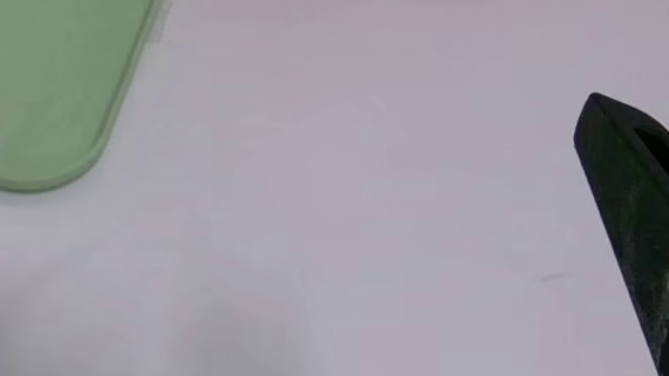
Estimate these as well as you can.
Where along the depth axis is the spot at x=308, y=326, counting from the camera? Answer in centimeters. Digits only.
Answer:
30.0
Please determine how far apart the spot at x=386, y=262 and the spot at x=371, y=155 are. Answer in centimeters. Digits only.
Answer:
5.7
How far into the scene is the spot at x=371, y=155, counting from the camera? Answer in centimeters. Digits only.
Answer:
35.7
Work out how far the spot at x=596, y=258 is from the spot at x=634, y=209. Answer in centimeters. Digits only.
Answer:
25.3
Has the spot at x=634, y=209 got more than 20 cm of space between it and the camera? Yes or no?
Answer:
No
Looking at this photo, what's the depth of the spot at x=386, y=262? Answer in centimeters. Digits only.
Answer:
32.4
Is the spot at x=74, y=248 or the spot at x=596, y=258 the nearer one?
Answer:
spot at x=74, y=248
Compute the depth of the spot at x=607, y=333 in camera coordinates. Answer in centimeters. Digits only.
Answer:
32.8
